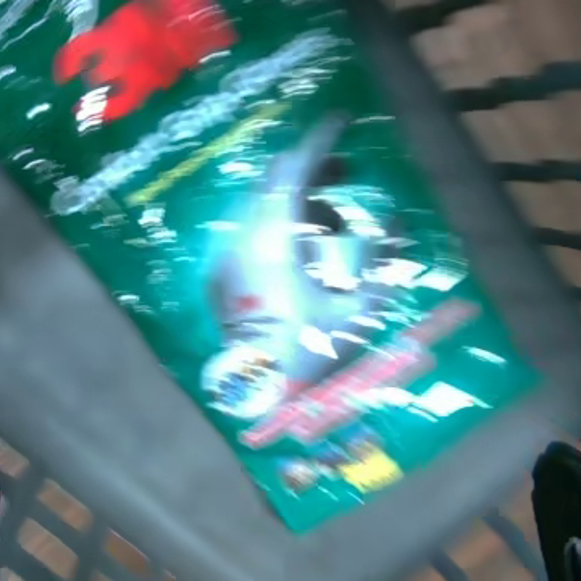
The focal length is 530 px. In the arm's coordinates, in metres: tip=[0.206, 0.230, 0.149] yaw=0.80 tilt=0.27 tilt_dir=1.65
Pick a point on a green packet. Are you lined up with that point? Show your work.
Green packet: at (186, 123)
Going straight down, the gripper lands at: (212, 298)
Gap right in the picture ≈ -0.010 m
Gap up in the picture ≈ 0.067 m
Picture right, in the arm's axes = (cos(yaw), sin(yaw)) = (cos(0.80), sin(0.80)) = (0.697, 0.717)
Picture up, in the arm's axes = (-sin(yaw), cos(yaw)) = (-0.717, 0.697)
Move = gap right · picture right + gap up · picture up = -0.010 · (0.697, 0.717) + 0.067 · (-0.717, 0.697) = (-0.055, 0.040) m
New position = tip + move = (0.206, 0.230) + (-0.055, 0.040) = (0.151, 0.270) m
Distance to move = √((-0.055)² + 0.040²) = 0.068 m
Lined up (within 0.02 m)? 0.068 ≥ 0.02, so no
